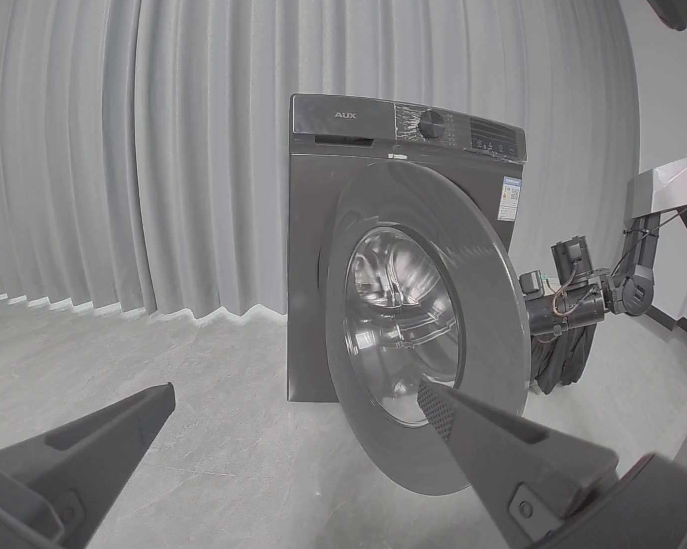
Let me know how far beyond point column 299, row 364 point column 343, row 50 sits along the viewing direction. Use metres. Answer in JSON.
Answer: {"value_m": 0.142}
